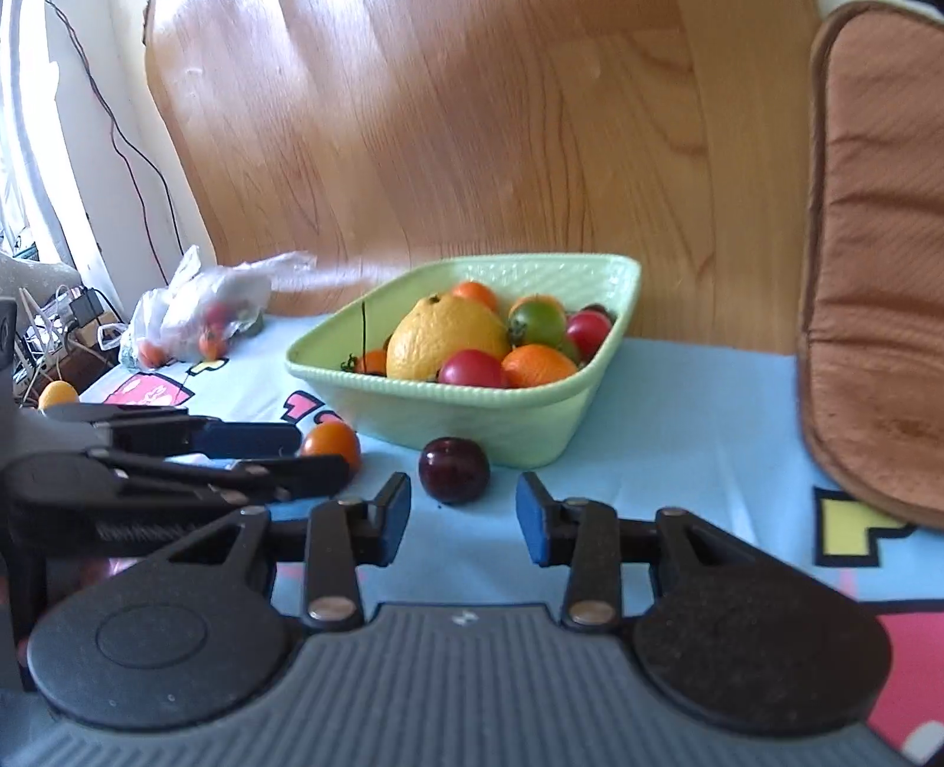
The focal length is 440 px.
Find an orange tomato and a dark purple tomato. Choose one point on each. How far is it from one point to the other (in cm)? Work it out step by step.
Orange tomato: pixel (331, 443), depth ≈ 19.3 cm
Dark purple tomato: pixel (454, 468), depth ≈ 16.8 cm
Offset across the image ≈ 5.6 cm
Depth offset = 19.3 - 16.8 = 2.5 cm
Total distance = √(offset across the image² + depth offset²) = √(5.6² + 2.5²) = 6.1 cm
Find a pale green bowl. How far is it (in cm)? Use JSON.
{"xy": [472, 414], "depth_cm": 16.3}
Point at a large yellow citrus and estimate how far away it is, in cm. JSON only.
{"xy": [445, 337], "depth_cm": 19.4}
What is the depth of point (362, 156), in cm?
33.7
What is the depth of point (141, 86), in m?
0.440
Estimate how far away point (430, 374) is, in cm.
19.2
